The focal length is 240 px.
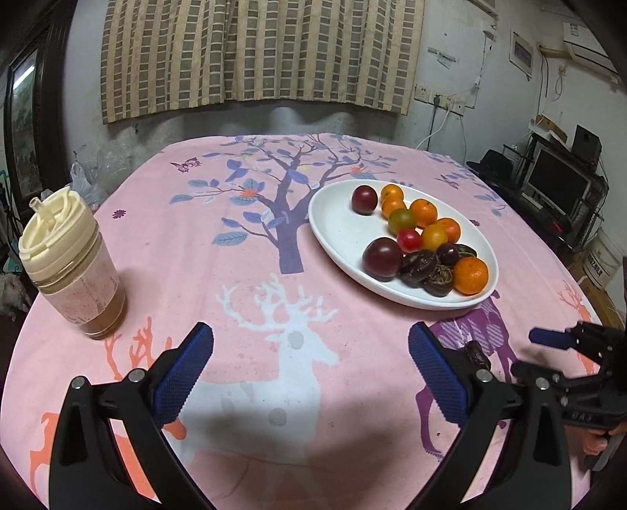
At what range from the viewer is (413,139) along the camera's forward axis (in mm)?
1064

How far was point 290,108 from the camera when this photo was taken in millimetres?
919

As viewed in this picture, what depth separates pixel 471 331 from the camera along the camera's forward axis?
0.667ft

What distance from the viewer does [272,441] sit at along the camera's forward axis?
0.410 ft

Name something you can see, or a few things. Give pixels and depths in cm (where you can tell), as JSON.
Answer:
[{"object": "TV stand", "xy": [560, 196]}, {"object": "white plate", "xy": [341, 235], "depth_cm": 28.8}, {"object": "dark fruit", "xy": [478, 353], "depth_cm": 15.7}, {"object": "lidded drink cup", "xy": [73, 259]}]

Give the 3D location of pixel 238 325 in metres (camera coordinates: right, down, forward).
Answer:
(-0.061, 0.057, 0.192)

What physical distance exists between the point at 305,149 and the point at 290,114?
1.836 ft

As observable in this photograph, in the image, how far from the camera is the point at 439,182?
0.501m

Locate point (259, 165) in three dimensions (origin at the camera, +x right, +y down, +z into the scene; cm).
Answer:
(-9.8, -17.9, 43.6)

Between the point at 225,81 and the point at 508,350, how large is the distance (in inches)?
42.98

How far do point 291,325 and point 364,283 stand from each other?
0.239 ft

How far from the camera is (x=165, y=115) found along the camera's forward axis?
0.821 metres

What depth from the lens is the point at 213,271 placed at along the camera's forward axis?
0.766ft

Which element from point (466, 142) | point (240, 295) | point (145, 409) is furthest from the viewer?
point (466, 142)

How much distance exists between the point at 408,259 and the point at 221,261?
19.5 centimetres

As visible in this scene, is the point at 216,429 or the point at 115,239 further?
the point at 115,239

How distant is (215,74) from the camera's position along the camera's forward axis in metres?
0.627

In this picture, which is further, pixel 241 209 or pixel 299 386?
pixel 241 209
